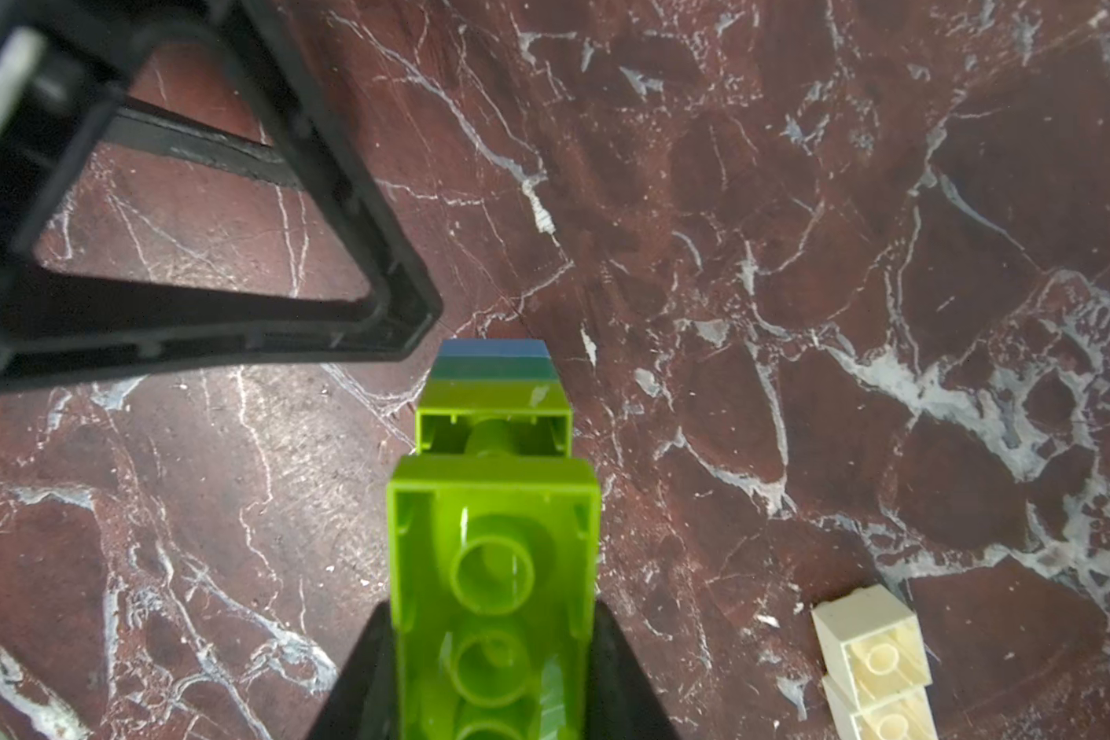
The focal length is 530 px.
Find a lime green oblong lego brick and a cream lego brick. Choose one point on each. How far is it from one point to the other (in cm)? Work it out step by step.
Lime green oblong lego brick: pixel (492, 521), depth ≈ 8.0 cm
Cream lego brick: pixel (864, 626), depth ≈ 21.4 cm
Gap across the image ≈ 17.5 cm
Depth gap = 21.4 − 8.0 = 13.4 cm
Distance = √(gap across the image² + depth gap²) = √(17.5² + 13.4²) = 22.0 cm
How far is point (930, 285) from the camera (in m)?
0.211
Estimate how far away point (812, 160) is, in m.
0.201
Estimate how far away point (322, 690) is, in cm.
23.1
